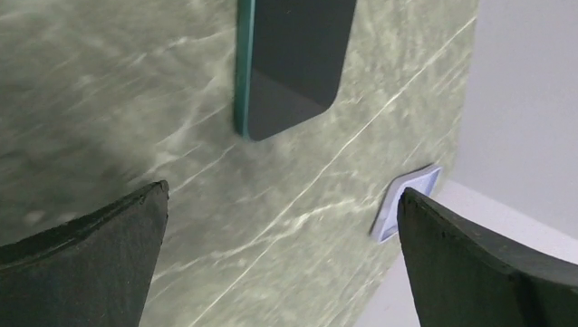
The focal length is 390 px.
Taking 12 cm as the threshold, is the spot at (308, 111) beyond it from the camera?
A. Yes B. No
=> A
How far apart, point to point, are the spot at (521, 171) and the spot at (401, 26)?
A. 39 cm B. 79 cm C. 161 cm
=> A
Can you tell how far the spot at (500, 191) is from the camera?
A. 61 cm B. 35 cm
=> A
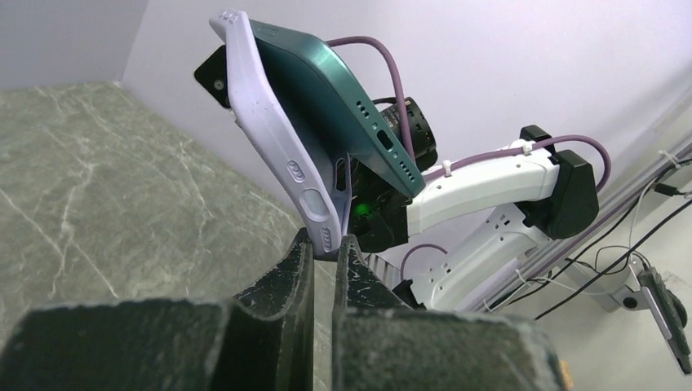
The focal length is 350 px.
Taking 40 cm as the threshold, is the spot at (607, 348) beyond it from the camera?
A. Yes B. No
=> A
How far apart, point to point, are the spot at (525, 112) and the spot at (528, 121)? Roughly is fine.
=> 2 cm
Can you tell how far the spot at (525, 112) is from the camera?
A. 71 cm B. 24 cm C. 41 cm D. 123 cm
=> A
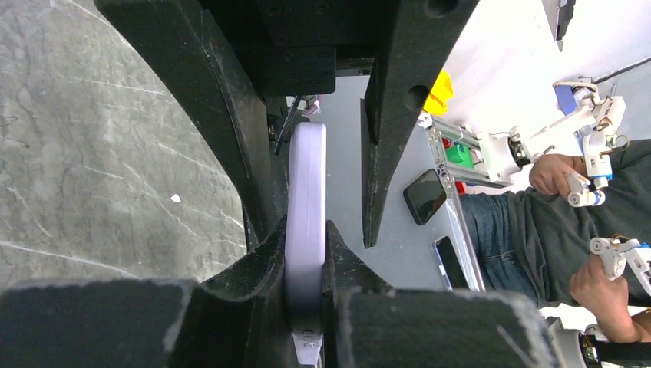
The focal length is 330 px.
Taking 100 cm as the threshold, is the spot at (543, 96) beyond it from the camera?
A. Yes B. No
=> A
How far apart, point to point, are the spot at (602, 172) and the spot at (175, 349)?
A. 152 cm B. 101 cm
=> B
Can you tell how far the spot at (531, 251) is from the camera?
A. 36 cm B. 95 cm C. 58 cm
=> B
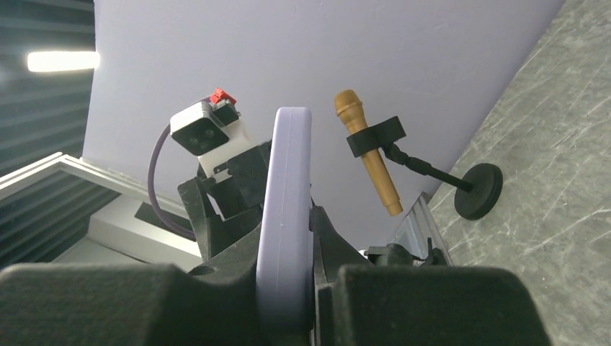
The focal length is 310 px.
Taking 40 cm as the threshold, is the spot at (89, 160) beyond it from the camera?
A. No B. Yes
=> B
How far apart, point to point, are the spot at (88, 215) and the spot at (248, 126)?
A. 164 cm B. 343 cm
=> B
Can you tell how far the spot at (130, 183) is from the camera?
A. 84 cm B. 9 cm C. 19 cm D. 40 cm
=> A
